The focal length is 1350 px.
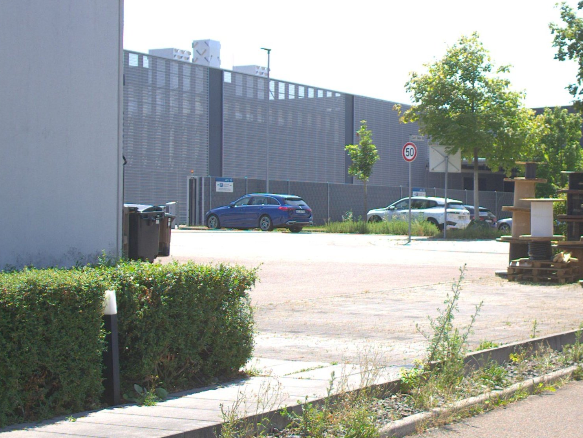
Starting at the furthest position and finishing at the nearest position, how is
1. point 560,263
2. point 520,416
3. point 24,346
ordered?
point 560,263, point 520,416, point 24,346

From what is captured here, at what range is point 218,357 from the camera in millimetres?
9838

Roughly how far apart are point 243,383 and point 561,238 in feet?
47.3

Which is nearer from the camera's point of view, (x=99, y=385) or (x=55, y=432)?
(x=55, y=432)

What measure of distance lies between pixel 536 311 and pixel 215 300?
870 cm

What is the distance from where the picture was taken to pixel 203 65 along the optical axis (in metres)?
75.3

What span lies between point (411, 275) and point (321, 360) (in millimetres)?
13326

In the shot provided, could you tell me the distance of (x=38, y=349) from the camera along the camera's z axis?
25.9 ft

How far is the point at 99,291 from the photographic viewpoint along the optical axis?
27.4ft

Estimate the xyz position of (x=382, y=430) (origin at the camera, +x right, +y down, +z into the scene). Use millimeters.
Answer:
(557, 1290, 8271)

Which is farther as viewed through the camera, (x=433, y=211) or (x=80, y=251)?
(x=433, y=211)

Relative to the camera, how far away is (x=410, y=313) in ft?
54.9

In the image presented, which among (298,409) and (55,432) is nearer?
(55,432)

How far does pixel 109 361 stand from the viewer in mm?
8440

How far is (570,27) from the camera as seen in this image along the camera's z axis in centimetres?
3636

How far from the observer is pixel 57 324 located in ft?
26.4

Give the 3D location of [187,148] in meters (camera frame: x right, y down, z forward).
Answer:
(-5.71, -3.81, 73.67)

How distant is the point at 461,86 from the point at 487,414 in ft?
116

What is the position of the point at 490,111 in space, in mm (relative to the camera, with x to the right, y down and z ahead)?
(6778, -3611, 45717)

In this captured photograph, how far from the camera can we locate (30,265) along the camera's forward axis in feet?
31.6

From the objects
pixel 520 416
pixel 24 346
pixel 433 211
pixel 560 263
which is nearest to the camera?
pixel 24 346

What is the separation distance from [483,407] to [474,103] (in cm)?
3529

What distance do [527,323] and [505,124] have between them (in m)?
29.1
